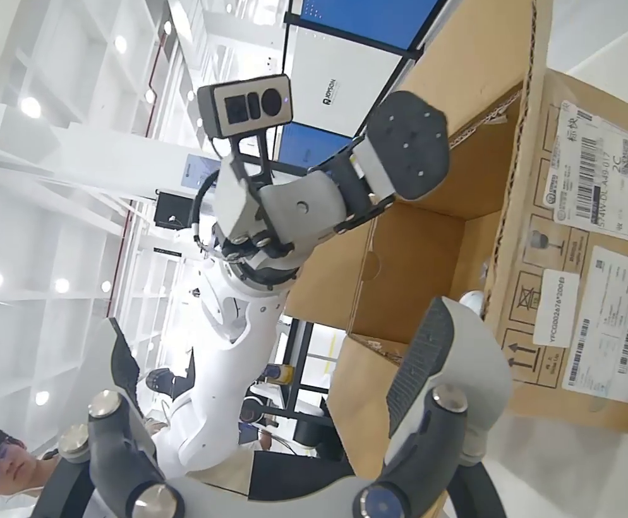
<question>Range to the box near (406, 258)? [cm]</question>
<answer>The distance between the lens and the box near (406, 258) is 52.1 cm.</answer>
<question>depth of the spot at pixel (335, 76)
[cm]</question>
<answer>The camera is separated from the spot at pixel (335, 76) by 292.4 cm.</answer>
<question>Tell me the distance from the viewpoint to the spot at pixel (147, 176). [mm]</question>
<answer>The distance from the camera to the spot at pixel (147, 176) is 3844 mm.</answer>
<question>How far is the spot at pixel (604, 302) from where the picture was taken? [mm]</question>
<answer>Looking through the camera, the spot at pixel (604, 302) is about 223 mm away.</answer>
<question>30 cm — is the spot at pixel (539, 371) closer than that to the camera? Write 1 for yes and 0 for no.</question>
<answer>1</answer>
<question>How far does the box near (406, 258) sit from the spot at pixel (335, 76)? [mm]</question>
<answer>The spot at pixel (335, 76) and the box near (406, 258) sit about 2921 mm from each other.</answer>
